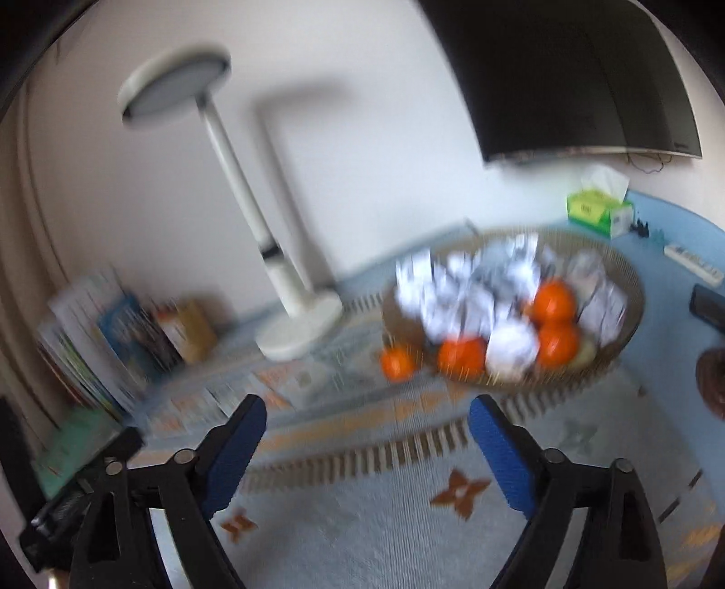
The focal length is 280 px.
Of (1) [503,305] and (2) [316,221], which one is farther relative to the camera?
(2) [316,221]

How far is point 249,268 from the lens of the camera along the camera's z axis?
507 millimetres

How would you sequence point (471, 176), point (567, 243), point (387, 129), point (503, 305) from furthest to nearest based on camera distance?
point (471, 176) > point (387, 129) > point (567, 243) > point (503, 305)

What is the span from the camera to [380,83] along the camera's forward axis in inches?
13.64

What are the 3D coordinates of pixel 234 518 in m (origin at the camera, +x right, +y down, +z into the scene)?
(-0.128, 0.192, 0.198)

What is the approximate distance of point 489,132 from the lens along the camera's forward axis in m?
0.319

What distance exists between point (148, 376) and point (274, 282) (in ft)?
1.289

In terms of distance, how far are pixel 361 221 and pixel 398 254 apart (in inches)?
3.62

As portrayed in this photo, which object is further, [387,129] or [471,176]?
[471,176]

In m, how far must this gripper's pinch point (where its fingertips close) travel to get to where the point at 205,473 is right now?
0.082

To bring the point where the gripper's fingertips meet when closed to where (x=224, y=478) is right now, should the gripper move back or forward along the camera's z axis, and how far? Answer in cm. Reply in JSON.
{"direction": "back", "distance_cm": 6.0}

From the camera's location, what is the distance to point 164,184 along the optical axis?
398 mm

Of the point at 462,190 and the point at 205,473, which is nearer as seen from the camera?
the point at 205,473

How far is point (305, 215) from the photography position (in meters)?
0.466

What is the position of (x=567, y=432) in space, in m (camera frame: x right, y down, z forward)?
(0.161, 0.088, 0.166)

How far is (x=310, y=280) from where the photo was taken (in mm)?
529

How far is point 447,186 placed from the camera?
45.1cm

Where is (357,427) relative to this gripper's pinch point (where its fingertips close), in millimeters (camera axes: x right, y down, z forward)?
(-9, 67, 128)

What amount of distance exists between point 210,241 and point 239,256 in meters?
0.071

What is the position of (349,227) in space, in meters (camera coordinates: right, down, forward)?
(-0.030, -0.168, 0.484)

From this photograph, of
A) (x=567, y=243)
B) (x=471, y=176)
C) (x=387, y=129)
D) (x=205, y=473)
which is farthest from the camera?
(x=471, y=176)

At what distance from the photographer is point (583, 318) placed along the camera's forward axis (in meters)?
0.176

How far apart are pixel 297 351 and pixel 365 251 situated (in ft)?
0.749

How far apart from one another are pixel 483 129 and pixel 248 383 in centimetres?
52.1

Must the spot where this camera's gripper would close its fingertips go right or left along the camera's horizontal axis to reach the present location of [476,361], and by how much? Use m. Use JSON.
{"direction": "right", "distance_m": 0.084}

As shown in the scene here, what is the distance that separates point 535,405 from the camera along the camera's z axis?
200mm

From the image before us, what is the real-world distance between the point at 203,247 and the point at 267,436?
39.7 centimetres
